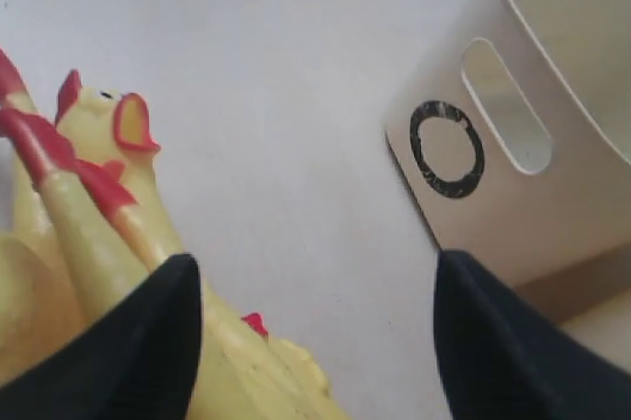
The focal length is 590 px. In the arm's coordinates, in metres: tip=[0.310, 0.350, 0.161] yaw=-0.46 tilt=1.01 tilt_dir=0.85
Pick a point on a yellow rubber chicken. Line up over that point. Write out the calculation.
Yellow rubber chicken: at (261, 394)
Spot straight below the gripper: (242, 352)
Gap right in the image ≈ 0.010 m
Gap up in the image ≈ -0.007 m
Image right, in the arm's axes = (cos(yaw), sin(yaw)) = (cos(-0.46), sin(-0.46)) = (0.896, -0.444)
Image up, in the arm's axes = (-sin(yaw), cos(yaw)) = (0.444, 0.896)
Move = gap right * image right + gap up * image up = 0.010 * (0.896, -0.444) + (-0.007) * (0.444, 0.896) = (0.006, -0.011) m
New position = tip + move = (0.310, 0.350) + (0.006, -0.011) = (0.316, 0.339) m
Distance to move = sqrt(0.006^2 + (-0.011)^2) = 0.013 m
Lined up to begin with (within 0.02 m)? 0.013 < 0.02, so yes
